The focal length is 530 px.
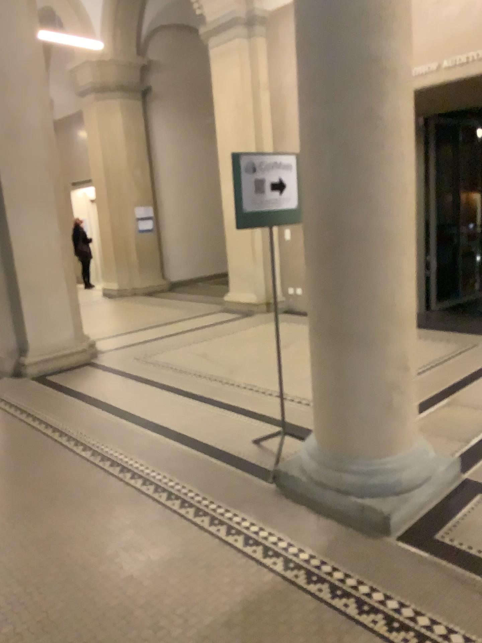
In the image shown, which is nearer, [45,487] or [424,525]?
[424,525]

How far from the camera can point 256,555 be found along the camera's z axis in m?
2.34

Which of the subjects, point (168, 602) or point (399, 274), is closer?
point (168, 602)

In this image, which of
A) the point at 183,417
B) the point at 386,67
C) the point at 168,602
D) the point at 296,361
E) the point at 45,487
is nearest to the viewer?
the point at 168,602

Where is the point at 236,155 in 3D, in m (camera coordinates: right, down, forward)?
(-0.02, -0.85, 2.84)

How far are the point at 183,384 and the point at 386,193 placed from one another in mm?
2918

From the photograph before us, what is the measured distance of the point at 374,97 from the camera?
2271 mm

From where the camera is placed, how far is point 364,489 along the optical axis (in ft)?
8.27

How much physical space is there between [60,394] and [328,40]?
3.72 meters

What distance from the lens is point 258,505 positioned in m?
2.74

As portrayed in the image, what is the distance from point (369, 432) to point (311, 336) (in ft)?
1.77

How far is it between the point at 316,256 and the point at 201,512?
142 cm

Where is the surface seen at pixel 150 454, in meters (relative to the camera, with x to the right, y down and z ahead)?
(-0.58, 0.91, 3.46)

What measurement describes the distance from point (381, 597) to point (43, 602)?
1.35m

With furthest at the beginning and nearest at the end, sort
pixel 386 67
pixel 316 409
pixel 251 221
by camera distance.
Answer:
pixel 251 221 > pixel 316 409 > pixel 386 67

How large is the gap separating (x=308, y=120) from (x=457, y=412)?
7.85ft

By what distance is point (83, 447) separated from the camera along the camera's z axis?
12.0 feet

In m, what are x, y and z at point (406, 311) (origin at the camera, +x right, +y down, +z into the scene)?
(0.79, -0.01, 2.50)

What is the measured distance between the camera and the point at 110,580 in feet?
7.36

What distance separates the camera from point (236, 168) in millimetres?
2824

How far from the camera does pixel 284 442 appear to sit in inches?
135

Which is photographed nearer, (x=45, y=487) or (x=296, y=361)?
(x=45, y=487)

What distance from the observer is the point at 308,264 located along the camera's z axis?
2.57m
